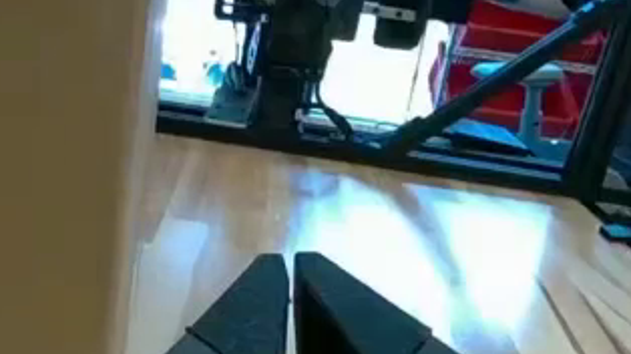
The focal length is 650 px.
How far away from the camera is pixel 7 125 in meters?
0.159

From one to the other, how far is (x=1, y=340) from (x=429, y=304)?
0.302m

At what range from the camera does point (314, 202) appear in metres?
0.543

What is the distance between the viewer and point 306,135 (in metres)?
0.665

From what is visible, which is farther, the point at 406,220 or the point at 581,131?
the point at 581,131

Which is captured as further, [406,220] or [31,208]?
[406,220]

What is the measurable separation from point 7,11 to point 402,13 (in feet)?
1.518

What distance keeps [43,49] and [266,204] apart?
37.0 cm

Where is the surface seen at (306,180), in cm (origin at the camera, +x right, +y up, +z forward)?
(-1.0, -0.3, 58.8)

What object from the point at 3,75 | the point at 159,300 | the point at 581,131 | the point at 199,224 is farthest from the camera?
the point at 581,131

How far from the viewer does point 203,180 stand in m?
0.542

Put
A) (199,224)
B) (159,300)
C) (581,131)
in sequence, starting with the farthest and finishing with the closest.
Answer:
(581,131), (199,224), (159,300)

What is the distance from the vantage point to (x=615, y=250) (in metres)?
0.575

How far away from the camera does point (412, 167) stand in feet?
2.202

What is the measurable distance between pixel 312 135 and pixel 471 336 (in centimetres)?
31.0

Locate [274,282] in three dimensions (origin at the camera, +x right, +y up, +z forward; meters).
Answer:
(-0.006, -0.015, 0.092)

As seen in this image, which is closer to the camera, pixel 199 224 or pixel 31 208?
pixel 31 208

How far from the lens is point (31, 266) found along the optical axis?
0.572 feet

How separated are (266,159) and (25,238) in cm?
44.4

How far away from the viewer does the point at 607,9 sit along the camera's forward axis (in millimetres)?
666

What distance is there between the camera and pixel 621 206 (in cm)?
71.2

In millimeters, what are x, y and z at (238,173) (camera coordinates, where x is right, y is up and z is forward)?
(-69, 3, 567)

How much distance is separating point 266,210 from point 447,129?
305mm
